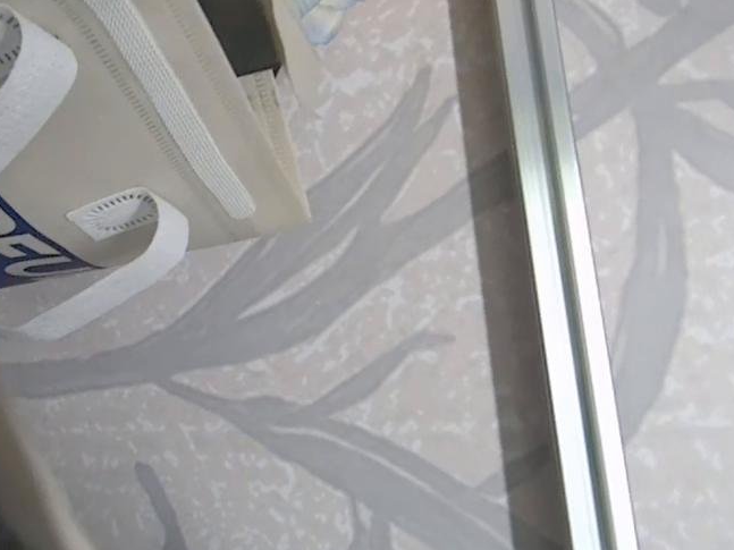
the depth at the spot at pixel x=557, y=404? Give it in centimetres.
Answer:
About 46.8 cm
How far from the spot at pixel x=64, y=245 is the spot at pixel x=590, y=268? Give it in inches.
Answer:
About 12.0 in
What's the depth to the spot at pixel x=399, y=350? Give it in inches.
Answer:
About 20.2 in
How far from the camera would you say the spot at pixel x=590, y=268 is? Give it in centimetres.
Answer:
About 47.4 cm
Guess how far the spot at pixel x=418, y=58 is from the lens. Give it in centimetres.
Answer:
About 52.4 cm
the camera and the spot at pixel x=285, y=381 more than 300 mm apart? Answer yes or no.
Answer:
Yes
